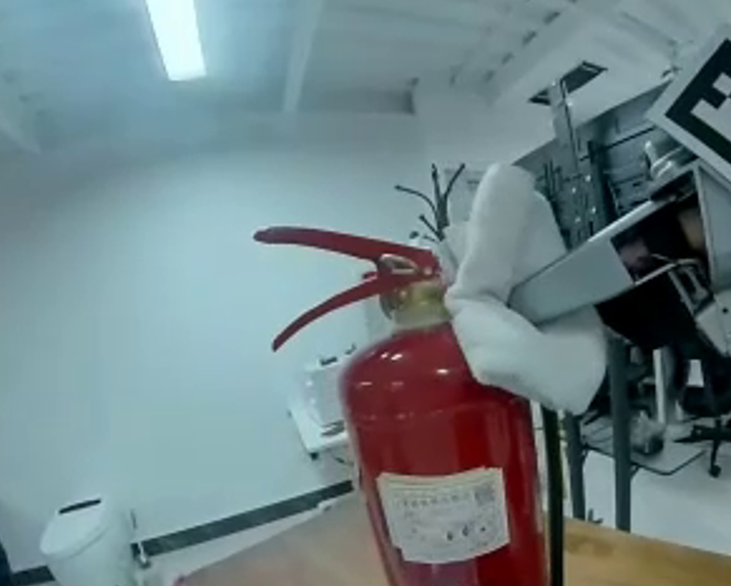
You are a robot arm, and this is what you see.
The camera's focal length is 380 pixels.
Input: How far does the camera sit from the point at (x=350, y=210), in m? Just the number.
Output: 2.727
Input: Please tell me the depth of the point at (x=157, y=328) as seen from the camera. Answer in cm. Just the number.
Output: 230.6
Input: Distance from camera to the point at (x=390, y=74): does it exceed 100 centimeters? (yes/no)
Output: yes
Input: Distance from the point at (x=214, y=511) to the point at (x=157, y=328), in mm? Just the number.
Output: 1211
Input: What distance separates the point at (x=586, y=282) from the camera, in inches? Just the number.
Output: 6.9
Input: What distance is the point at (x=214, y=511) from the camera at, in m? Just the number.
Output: 2.204
